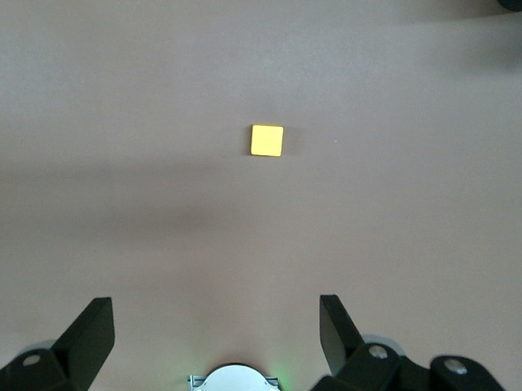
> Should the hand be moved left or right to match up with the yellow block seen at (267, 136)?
Right
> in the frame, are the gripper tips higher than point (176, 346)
Yes
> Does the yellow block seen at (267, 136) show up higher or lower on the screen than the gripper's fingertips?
Higher
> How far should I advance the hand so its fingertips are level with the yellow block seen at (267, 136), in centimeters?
43.6 centimeters
